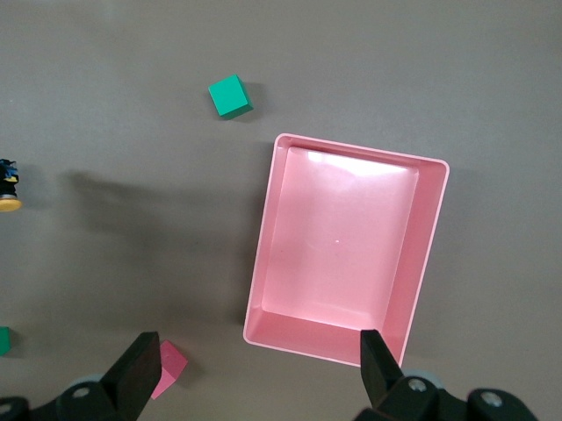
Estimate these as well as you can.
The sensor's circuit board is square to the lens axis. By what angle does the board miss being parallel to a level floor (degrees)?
10°

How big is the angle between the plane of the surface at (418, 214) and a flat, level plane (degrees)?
86°

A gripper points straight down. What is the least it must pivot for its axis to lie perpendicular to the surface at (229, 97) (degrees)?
4°

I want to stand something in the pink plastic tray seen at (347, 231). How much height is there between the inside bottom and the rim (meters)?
0.093 metres

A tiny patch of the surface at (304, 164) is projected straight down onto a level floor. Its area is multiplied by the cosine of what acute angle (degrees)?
1°

